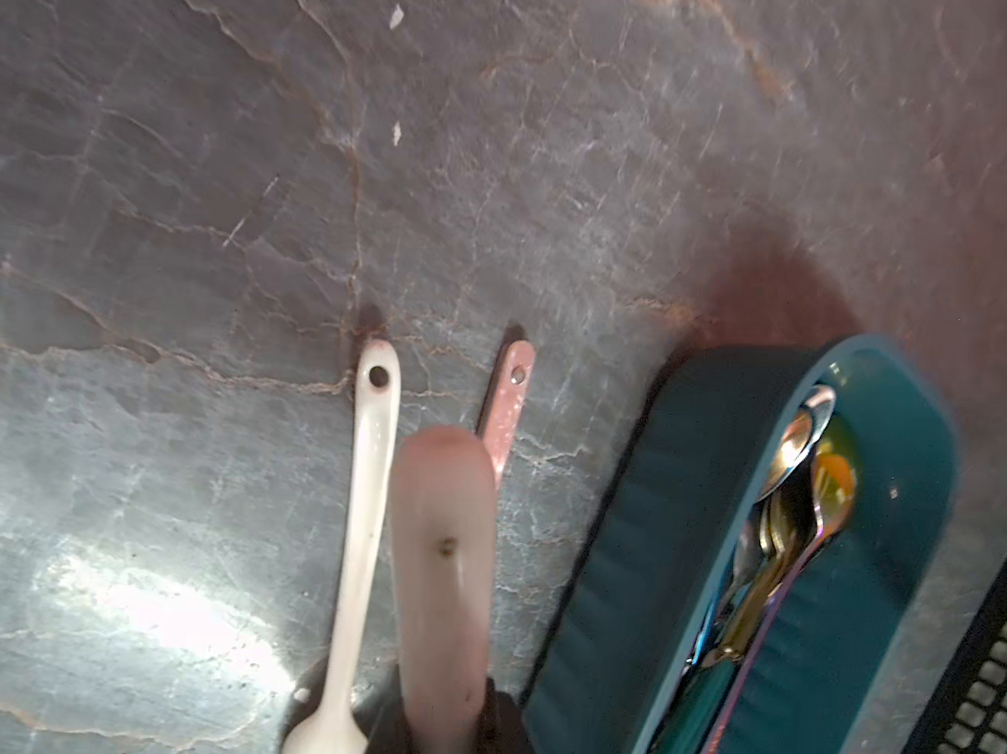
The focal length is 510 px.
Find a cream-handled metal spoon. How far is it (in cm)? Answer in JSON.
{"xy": [450, 610], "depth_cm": 7.2}
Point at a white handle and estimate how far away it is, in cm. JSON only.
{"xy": [379, 376], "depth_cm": 17.1}
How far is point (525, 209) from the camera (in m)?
0.183
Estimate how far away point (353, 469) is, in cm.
17.4
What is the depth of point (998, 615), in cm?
48.1
